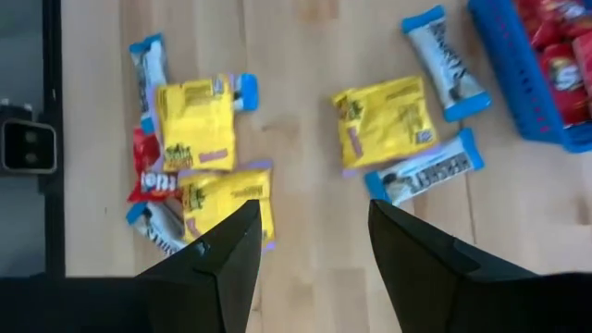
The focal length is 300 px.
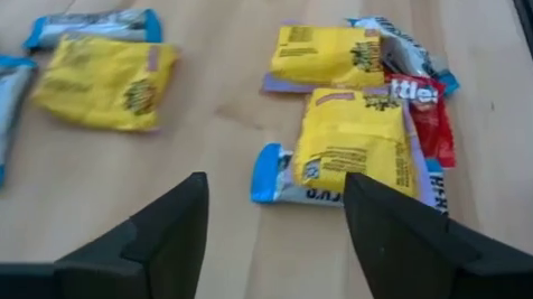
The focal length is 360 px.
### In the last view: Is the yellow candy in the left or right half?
Right.

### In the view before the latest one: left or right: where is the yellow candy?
Right.

